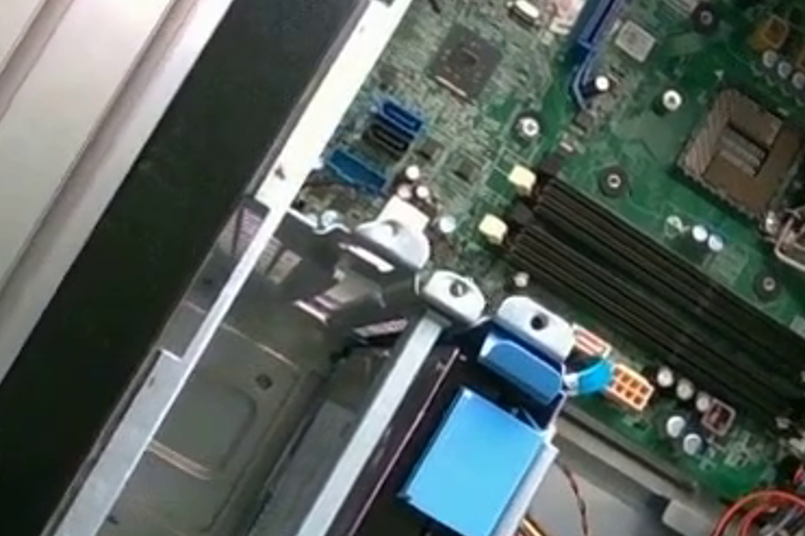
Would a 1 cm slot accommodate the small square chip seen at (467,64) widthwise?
no
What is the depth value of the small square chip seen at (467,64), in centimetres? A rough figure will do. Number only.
32
